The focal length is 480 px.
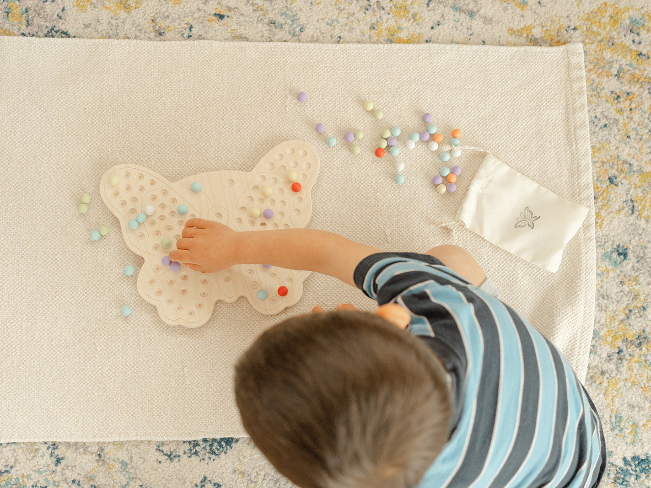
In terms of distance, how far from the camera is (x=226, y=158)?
79 centimetres

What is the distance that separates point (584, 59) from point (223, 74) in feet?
2.12

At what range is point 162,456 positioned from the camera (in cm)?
79

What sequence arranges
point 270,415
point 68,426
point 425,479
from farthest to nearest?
point 68,426, point 425,479, point 270,415

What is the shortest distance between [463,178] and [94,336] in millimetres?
668

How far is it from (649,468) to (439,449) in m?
0.65

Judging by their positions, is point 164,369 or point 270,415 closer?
point 270,415

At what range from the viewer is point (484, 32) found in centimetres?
87

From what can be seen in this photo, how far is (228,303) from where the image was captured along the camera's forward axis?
2.57ft

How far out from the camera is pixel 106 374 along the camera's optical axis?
0.76 meters

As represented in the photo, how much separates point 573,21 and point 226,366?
2.85 feet

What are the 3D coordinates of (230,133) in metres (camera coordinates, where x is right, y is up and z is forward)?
(-0.16, 0.19, 0.80)

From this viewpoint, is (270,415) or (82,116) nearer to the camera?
(270,415)

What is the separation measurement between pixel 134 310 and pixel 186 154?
10.6 inches

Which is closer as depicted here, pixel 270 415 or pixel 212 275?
pixel 270 415

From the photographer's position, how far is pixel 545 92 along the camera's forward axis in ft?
2.79

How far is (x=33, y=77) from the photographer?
78 cm

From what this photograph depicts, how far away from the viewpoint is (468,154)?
0.84 metres

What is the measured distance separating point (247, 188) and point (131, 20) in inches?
14.3

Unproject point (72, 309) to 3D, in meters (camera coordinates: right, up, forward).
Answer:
(-0.41, -0.11, 0.76)

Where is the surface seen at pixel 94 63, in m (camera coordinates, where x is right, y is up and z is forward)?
(-0.39, 0.30, 0.79)

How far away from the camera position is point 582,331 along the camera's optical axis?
32.3 inches

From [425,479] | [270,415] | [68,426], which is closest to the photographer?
[270,415]
